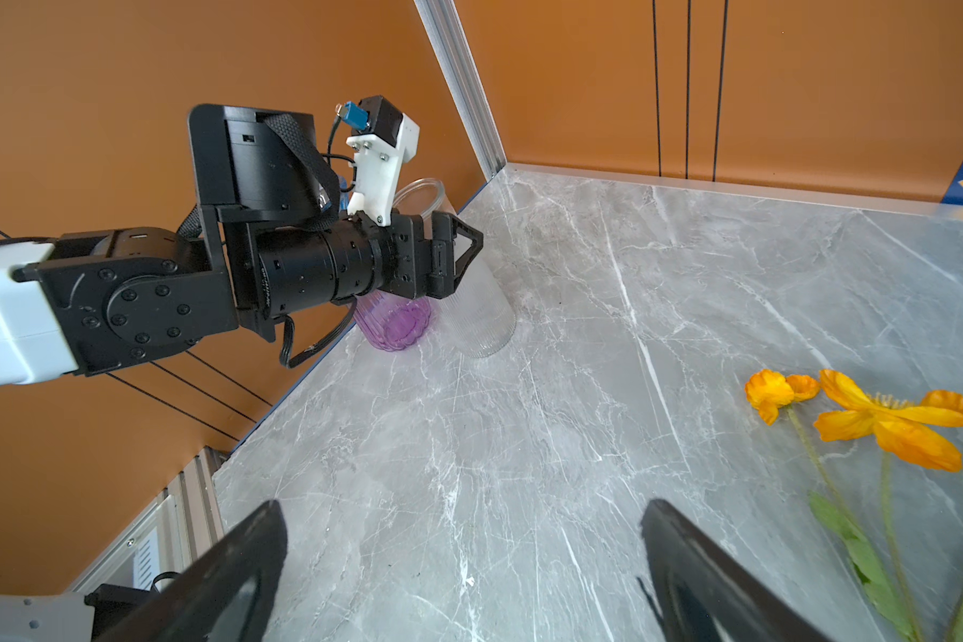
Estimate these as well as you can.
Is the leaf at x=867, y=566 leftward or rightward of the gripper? Right.
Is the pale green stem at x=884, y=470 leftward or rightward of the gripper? Right.
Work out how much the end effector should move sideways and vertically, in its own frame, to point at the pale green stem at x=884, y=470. 30 cm to the right / 12 cm down.
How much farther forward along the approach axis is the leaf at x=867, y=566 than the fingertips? ~6 cm.
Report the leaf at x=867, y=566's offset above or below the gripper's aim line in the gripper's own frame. 14 cm down.
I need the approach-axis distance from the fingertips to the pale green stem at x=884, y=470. ~11 cm.
